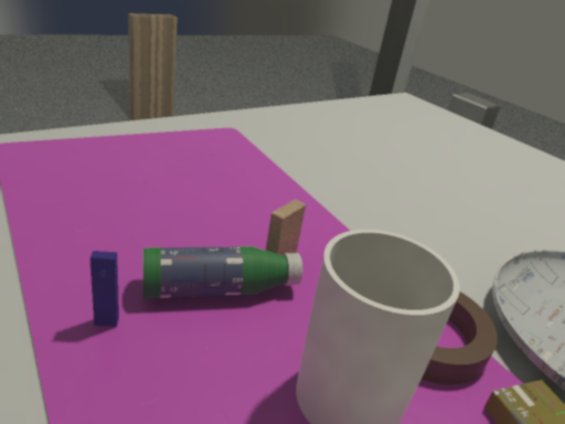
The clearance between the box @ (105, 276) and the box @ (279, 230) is 15.2 centimeters.
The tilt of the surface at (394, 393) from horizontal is 89°.
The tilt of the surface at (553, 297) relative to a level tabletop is 0°.
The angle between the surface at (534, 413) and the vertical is 90°.
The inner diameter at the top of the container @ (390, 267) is 8.0 centimeters.
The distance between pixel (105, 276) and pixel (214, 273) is 9.2 centimeters.
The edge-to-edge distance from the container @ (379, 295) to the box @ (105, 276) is 15.2 centimeters.
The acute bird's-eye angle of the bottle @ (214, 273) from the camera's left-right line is 13°.
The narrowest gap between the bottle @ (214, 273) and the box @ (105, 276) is 2.1 centimeters.
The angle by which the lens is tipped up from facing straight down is 60°.
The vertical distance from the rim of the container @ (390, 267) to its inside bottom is 11.8 centimeters.
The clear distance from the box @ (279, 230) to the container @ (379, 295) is 11.3 centimeters.
